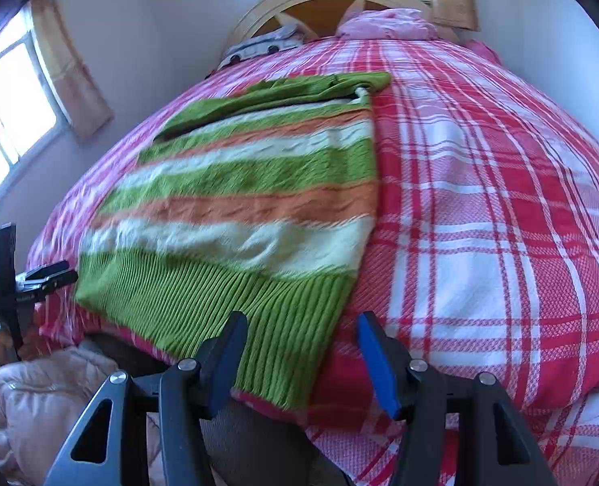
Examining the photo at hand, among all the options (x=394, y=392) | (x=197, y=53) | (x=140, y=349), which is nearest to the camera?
(x=394, y=392)

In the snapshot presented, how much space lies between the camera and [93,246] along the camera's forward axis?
265mm

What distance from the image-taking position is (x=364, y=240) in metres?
0.150

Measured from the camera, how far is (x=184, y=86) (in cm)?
180.1

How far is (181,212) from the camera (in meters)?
0.224

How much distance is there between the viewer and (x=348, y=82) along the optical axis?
0.957 ft

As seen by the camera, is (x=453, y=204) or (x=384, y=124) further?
(x=384, y=124)

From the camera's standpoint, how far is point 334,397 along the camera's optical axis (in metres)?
0.105

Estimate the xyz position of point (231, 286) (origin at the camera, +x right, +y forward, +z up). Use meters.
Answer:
(-0.045, 0.159, -0.029)

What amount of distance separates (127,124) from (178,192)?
1.815 m

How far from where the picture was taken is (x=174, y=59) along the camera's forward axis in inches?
63.60

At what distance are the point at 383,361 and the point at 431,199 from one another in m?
0.124

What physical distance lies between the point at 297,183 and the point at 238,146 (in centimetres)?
12.1

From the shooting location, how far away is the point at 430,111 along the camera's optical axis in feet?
0.756

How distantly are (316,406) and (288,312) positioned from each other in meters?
0.054

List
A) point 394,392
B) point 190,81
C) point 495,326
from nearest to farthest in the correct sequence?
point 394,392 < point 495,326 < point 190,81

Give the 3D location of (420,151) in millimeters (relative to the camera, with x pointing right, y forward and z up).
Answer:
(106, 189, 81)

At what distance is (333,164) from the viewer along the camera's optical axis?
0.198 meters

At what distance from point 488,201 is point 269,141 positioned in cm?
22.1

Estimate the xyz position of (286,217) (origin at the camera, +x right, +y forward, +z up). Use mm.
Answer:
(-9, 178, 18)

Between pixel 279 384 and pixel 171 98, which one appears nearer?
pixel 279 384

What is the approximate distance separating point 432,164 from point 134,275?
0.289 m

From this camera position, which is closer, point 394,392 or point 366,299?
point 394,392
